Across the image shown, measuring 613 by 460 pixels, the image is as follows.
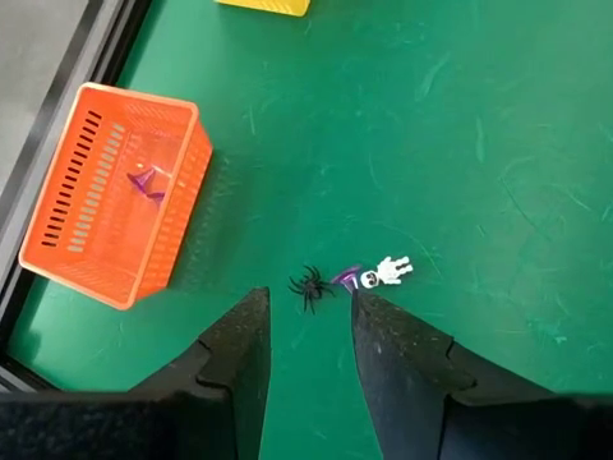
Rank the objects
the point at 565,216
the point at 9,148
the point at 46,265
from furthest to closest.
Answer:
the point at 9,148
the point at 46,265
the point at 565,216

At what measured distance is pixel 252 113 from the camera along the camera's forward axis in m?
0.338

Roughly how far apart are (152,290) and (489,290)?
23.7cm

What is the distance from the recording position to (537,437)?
0.043 m

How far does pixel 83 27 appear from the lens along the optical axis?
152.5 centimetres

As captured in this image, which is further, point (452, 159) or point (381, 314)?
point (452, 159)

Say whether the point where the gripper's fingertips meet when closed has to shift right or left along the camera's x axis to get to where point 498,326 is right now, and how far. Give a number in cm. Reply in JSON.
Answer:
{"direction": "right", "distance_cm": 12.1}

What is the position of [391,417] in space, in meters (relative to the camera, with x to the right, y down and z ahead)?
(0.016, 0.036, 0.080)

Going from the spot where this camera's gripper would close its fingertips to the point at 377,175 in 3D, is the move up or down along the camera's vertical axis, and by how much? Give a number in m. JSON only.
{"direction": "up", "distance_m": 0.060}

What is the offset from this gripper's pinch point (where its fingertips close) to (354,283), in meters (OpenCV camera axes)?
(0.032, 0.018, 0.187)

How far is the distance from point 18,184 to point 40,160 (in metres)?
0.131

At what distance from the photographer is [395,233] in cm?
29.7

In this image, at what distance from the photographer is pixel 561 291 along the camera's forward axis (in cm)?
26.9

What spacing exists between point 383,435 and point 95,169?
0.333m

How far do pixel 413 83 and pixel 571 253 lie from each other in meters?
0.156

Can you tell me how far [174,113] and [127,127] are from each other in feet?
0.261

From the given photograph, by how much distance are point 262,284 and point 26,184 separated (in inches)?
61.69

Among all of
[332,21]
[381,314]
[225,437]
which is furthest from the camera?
[332,21]

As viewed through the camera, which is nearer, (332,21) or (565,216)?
(565,216)

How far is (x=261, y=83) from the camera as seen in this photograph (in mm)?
341

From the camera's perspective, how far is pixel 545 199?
280 mm

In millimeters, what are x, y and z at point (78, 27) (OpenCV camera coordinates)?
(-886, -786, 1533)

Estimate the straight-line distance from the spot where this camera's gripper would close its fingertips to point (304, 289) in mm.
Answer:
195

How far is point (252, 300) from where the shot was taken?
95 mm

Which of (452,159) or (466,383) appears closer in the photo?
(466,383)

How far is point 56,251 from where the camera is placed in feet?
1.051

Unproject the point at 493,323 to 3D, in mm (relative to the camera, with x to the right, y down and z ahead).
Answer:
(120, 61, 275)
